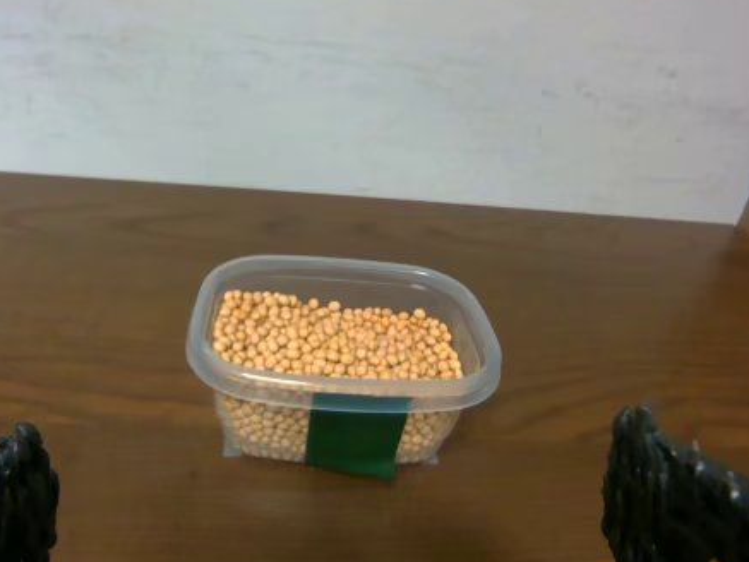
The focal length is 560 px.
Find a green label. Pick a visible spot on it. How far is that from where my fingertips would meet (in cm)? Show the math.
Where the fingertips would meet: pixel (315, 487), depth ≈ 9.5 cm
Green label: pixel (353, 439), depth ≈ 27.8 cm
Forward = object depth − fingertip depth = 27.8 − 9.5 = 18.3 cm
Right of the fingertips ≈ 1.9 cm
Down from the fingertips ≈ 4.3 cm
Straight-line distance = √(forward² + right² + down²) = √(18.3² + 1.9² + 4.3²) = 18.9 cm
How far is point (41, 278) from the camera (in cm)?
43.3
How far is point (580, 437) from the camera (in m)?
0.34
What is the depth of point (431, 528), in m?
0.28
